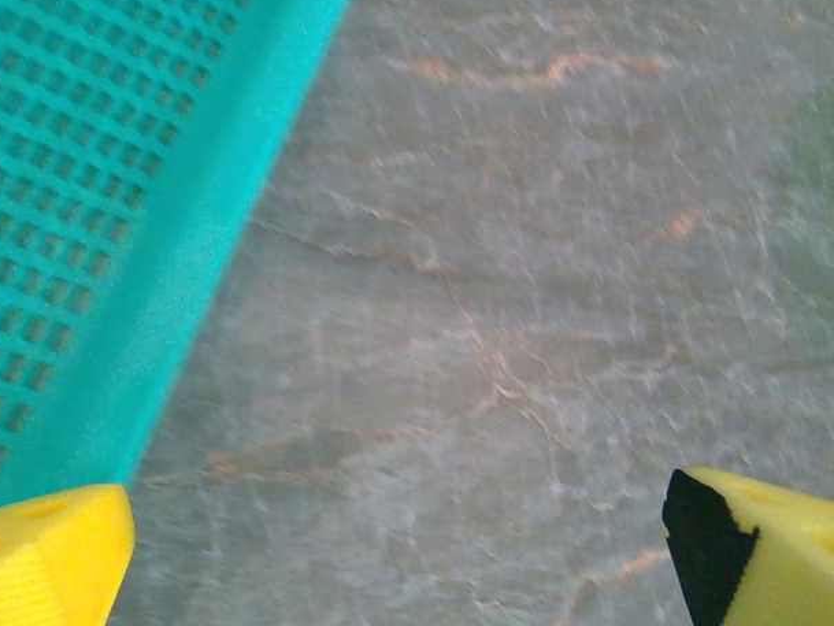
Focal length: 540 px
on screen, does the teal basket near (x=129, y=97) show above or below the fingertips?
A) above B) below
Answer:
A)
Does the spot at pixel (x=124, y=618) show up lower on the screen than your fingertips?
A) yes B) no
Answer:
A)
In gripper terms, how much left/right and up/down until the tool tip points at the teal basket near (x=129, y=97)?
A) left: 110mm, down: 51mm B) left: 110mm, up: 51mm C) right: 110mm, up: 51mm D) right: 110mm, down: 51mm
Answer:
B)
